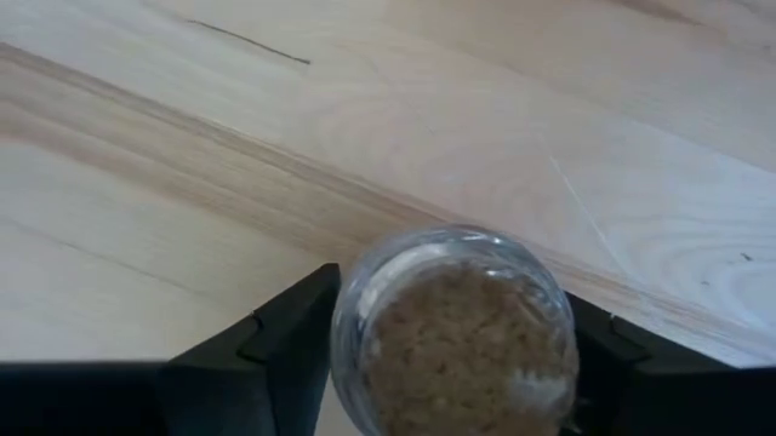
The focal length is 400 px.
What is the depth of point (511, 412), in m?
0.07
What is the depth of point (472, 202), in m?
0.11
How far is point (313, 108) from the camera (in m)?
0.11
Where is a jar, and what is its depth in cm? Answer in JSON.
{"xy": [467, 250], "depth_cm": 7.5}
